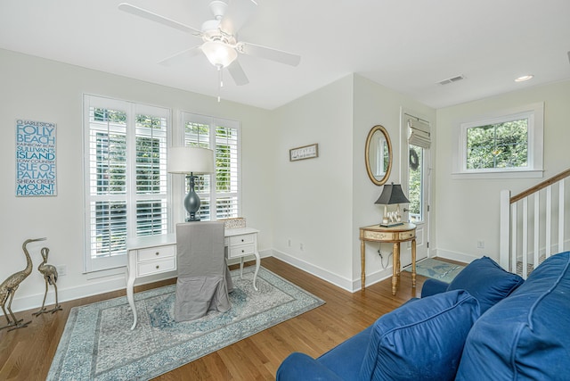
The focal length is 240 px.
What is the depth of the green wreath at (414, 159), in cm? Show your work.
Opposite edges: (413, 148), (414, 170)
Physical size ≈ 36.5 cm
Size in the image = √((414 − 413)² + (170 − 148)²) = 22 px
Depth = focal length × physical size ÷ size in the image = 240 × 36.5 ÷ 22 = 398.2 cm
